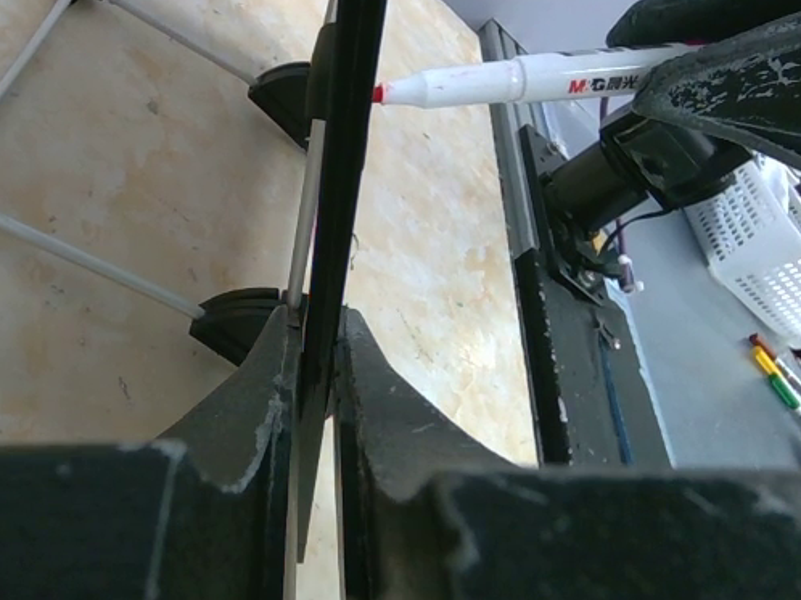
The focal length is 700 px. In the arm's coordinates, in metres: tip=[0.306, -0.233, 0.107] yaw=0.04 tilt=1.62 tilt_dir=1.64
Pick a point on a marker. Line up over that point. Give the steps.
Marker: at (573, 73)
Spot straight below the gripper: (115, 482)
Error right in the picture: about 0.018 m
Error up in the picture: about 0.034 m
Picture right, in the arm's axes = (cos(yaw), sin(yaw)) = (cos(0.04), sin(0.04)) = (0.999, 0.040)
Picture up, in the arm's axes = (-sin(yaw), cos(yaw)) = (-0.040, 0.999)
Move = error right * picture right + error up * picture up = 0.018 * (0.999, 0.040) + 0.034 * (-0.040, 0.999) = (0.017, 0.035) m
New position = tip + move = (0.306, -0.233) + (0.017, 0.035) = (0.323, -0.198) m
Length of the move = sqrt(0.017^2 + 0.035^2) = 0.039 m
Lined up before the move (within 0.02 m)? 0.039 >= 0.02, so no
